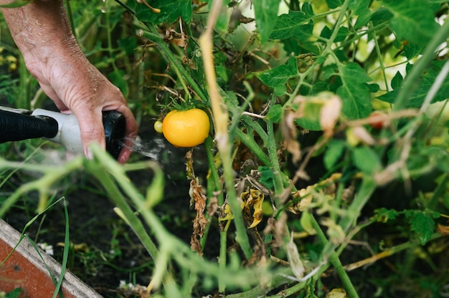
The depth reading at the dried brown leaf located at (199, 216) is 39 inches.
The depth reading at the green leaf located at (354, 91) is 35 inches.
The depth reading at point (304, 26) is 39 inches.
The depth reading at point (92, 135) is 43 inches.
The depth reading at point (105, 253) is 53 inches.
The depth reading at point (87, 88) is 43 inches.
